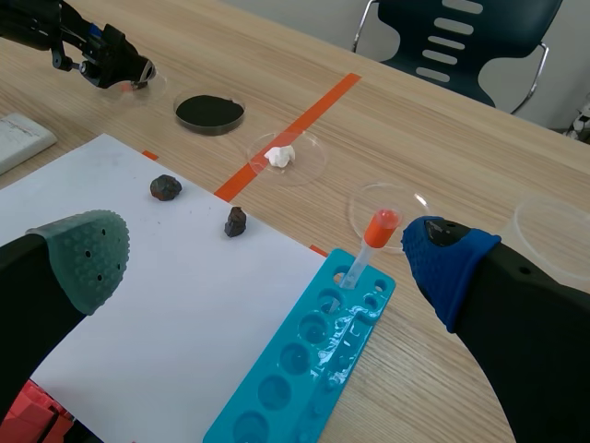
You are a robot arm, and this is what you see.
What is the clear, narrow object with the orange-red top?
A small tube with a cap
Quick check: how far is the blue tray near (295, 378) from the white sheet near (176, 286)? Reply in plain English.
Straight line: 15.2 centimetres.
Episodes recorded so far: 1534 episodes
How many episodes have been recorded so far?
1534 episodes
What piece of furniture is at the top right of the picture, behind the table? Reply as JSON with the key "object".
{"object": "chair"}
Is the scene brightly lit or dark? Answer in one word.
Bright
